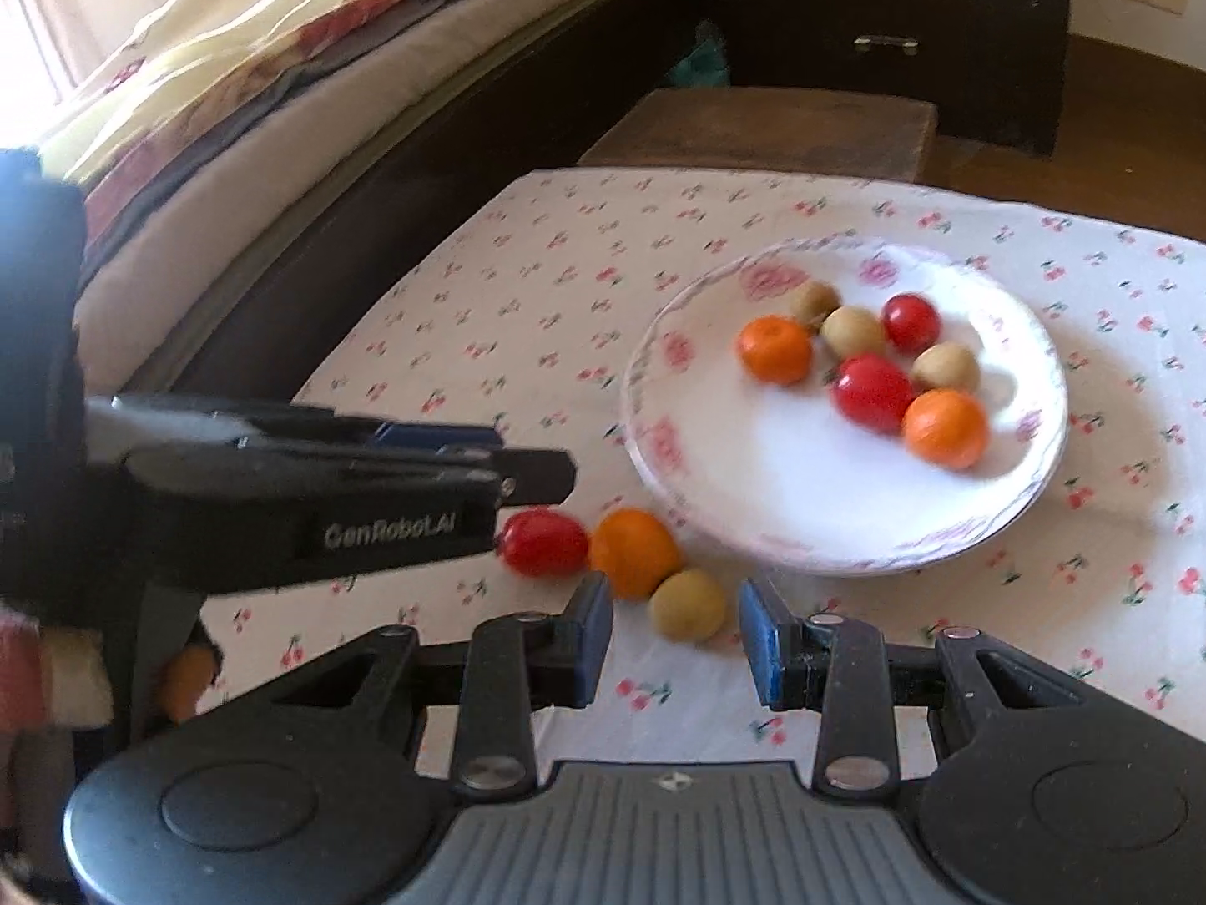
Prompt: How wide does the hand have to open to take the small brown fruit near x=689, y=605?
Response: Approximately 2.8cm.

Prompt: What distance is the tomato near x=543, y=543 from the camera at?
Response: Looks like 23.4cm.

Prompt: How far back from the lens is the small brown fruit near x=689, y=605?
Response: It's roughly 20.8cm from the lens.

